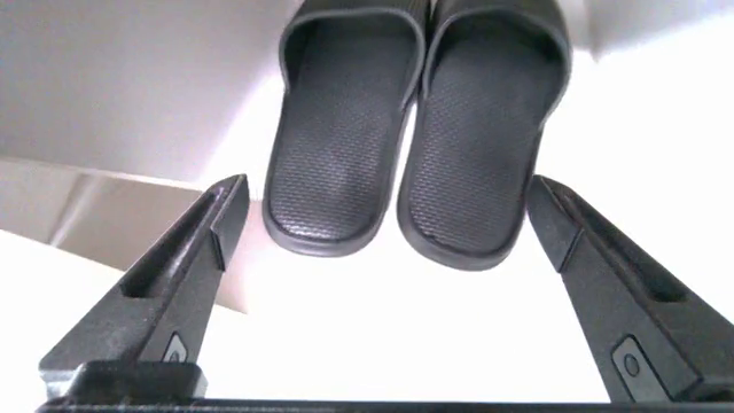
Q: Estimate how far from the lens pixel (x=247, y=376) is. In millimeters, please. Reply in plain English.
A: In camera coordinates, pixel (x=247, y=376) has a depth of 299 millimetres.
